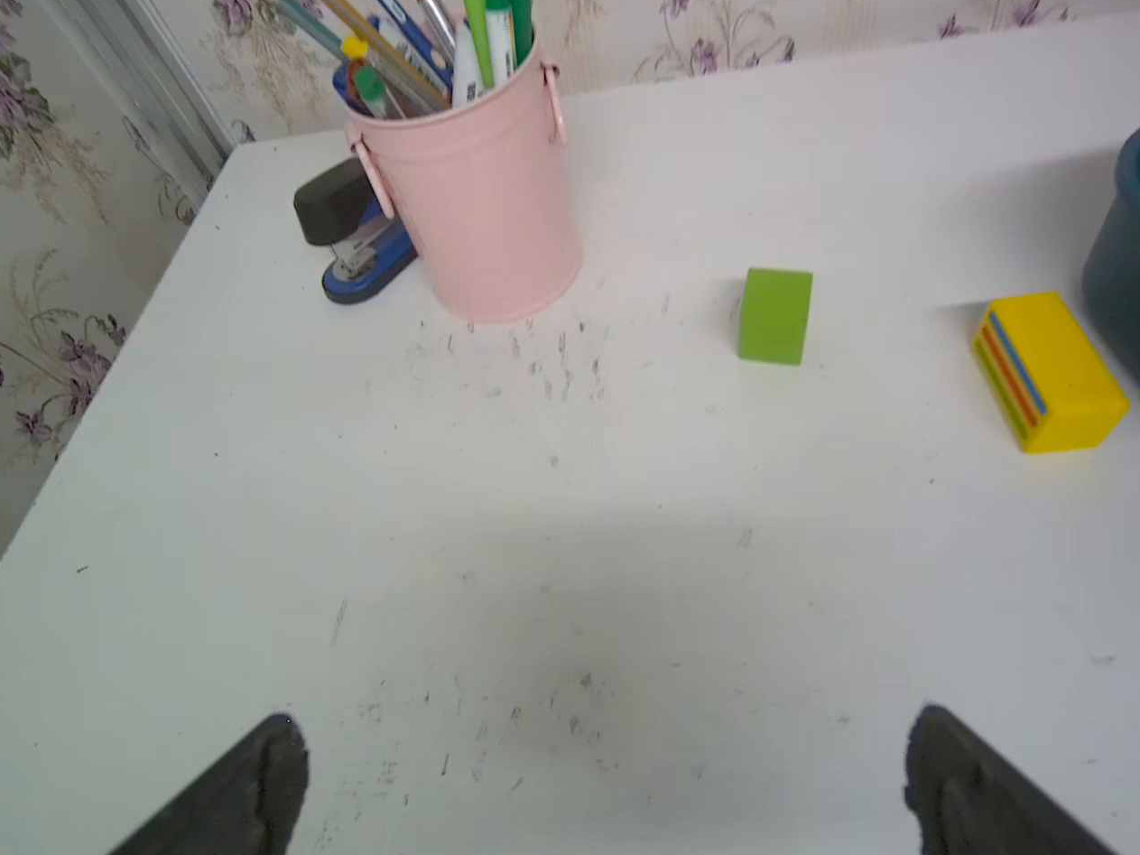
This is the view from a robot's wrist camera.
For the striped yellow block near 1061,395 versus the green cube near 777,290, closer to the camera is the striped yellow block.
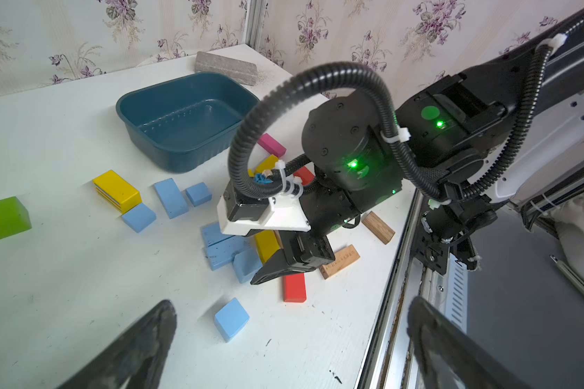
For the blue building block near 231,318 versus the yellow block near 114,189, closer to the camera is the blue building block.
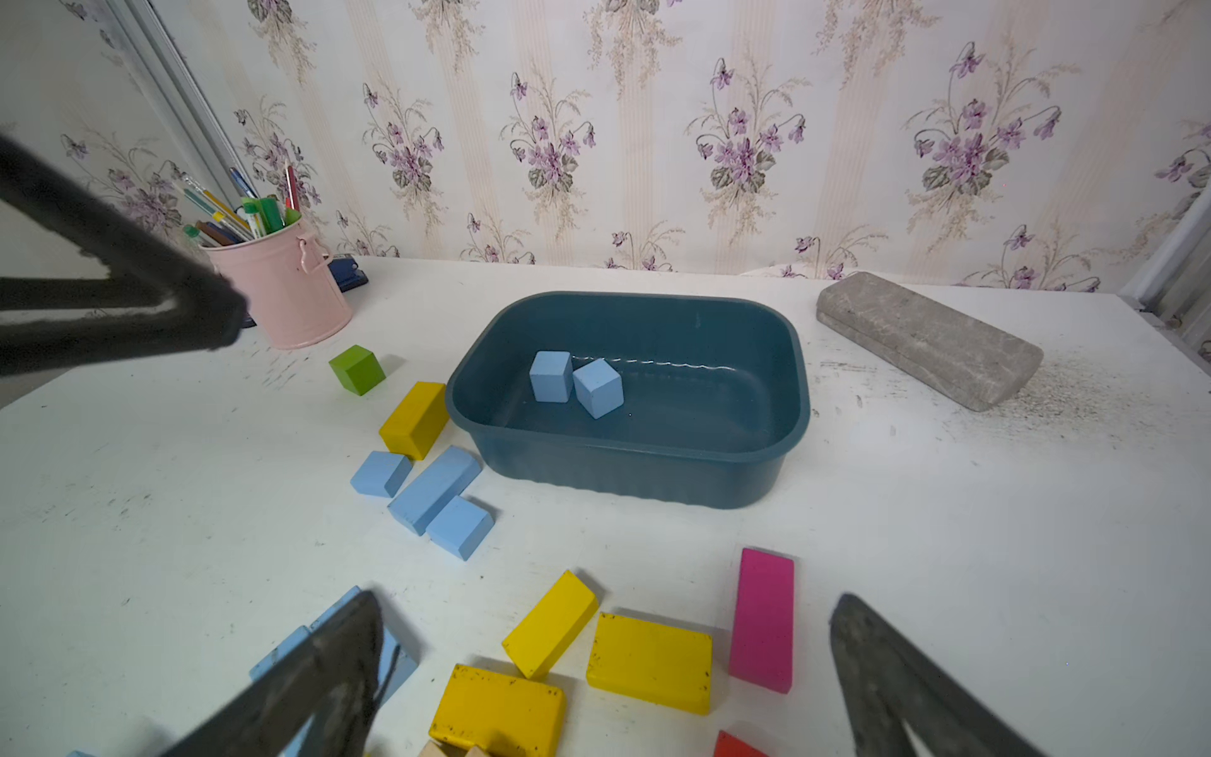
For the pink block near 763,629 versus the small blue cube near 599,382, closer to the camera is the pink block.
